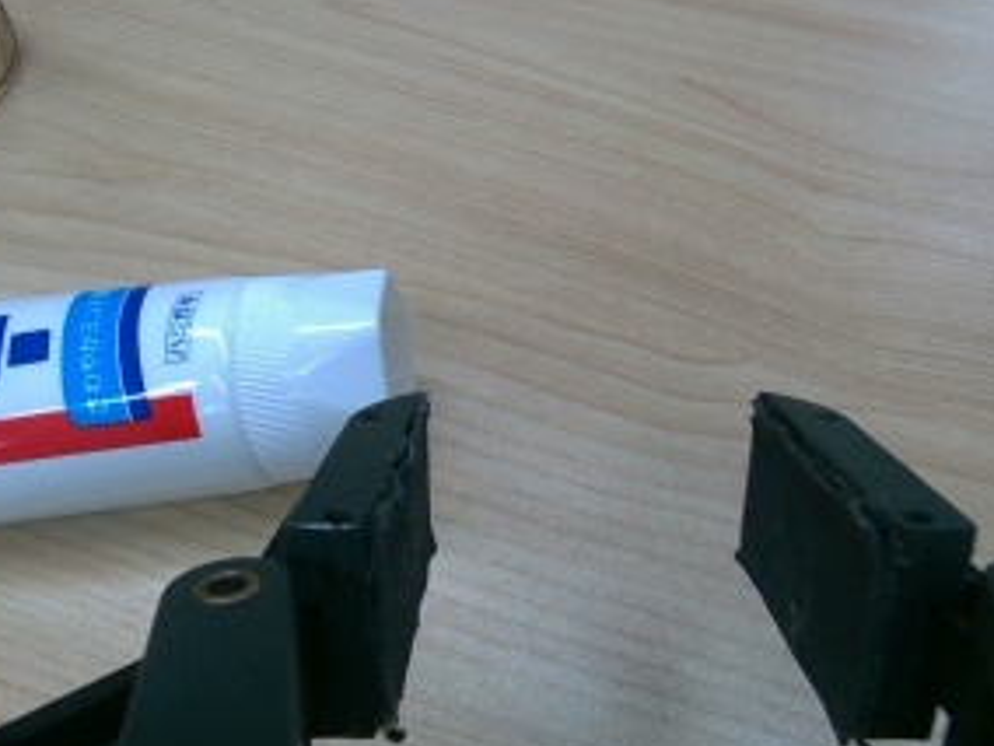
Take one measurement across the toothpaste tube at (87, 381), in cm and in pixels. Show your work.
Physical size: about 3.8 cm
Edges: (77, 297), (104, 505)
Size in pixels = sqrt((104 - 77)^2 + (505 - 297)^2) = 210 px
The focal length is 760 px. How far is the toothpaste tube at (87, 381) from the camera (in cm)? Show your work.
Depth = focal length * physical size / size in pixels = 760 * 3.8 / 210 = 13.8 cm
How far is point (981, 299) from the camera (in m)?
0.186
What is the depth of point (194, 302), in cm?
13.1
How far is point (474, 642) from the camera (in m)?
0.140
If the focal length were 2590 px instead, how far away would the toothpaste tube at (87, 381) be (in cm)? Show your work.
Depth = focal length * physical size / size in pixels = 2590 * 3.8 / 210 = 46.9 cm
